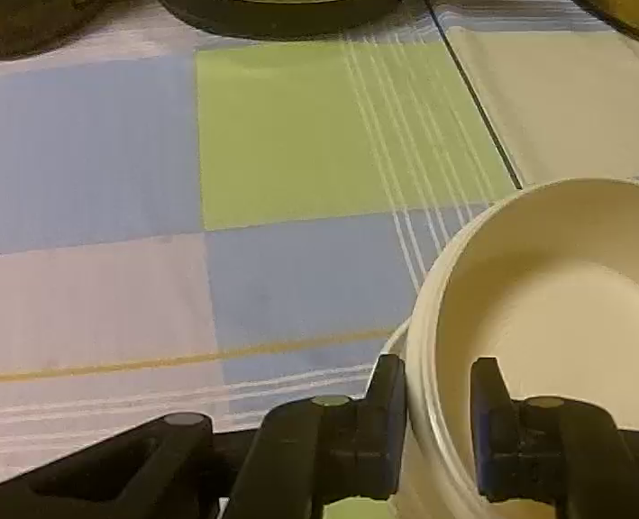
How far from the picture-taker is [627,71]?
43.7cm

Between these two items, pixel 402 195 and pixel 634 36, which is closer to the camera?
pixel 402 195

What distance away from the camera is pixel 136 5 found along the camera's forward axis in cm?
45.8

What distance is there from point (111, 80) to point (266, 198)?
0.470 ft

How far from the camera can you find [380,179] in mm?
377

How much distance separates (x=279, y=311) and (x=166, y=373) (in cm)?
6.3

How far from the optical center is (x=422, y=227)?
0.358 m

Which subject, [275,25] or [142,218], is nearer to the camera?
[142,218]

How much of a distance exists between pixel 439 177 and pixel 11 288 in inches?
9.58

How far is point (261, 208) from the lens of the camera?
0.360 meters

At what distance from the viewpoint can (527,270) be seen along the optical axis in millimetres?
197

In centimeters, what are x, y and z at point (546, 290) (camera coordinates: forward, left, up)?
(19.8, -6.9, -1.0)

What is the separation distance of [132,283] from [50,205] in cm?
7.3

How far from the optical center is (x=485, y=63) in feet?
1.426

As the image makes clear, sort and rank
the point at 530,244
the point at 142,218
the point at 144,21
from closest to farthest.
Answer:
the point at 530,244 < the point at 142,218 < the point at 144,21

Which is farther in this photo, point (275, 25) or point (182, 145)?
point (275, 25)

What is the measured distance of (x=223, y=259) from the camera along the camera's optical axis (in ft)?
1.117

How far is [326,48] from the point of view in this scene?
1.443ft

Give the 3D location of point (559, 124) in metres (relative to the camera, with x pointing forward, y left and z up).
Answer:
(0.403, -0.151, 0.086)

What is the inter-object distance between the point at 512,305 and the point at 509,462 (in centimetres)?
10.3

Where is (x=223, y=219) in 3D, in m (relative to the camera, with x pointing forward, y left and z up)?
(0.356, 0.051, 0.021)

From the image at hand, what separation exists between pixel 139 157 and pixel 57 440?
16.9cm

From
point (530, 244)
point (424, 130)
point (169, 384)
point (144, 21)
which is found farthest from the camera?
point (144, 21)
